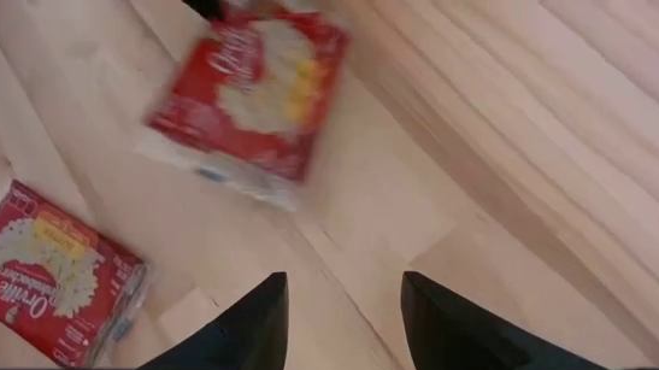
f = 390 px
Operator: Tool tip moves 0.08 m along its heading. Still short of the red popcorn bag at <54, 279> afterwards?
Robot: Yep.
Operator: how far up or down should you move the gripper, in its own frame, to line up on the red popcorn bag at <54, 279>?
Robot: 0.100 m down.
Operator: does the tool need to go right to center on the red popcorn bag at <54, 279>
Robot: Nope.
